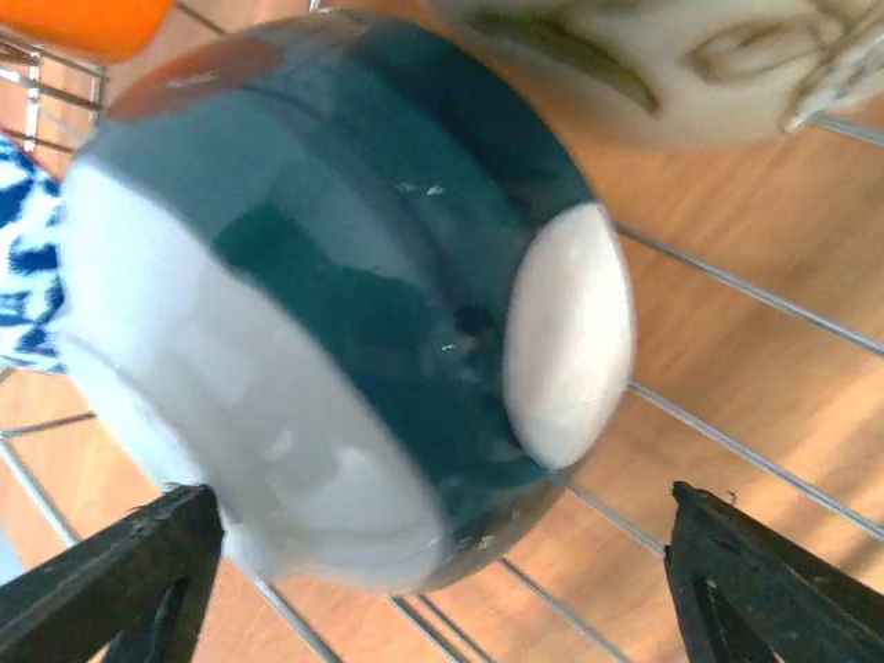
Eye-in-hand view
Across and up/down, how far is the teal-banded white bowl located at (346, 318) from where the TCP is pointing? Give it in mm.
Left: 13 mm / up: 40 mm.
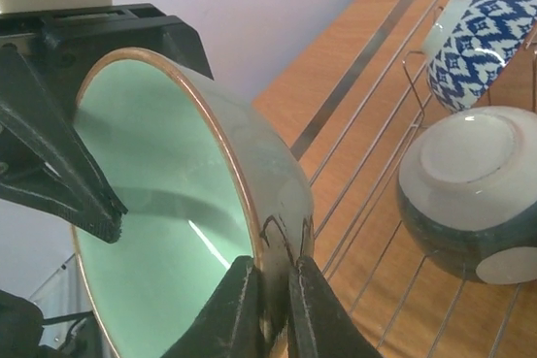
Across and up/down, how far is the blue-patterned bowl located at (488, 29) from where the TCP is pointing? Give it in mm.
Right: 147 mm / up: 28 mm.
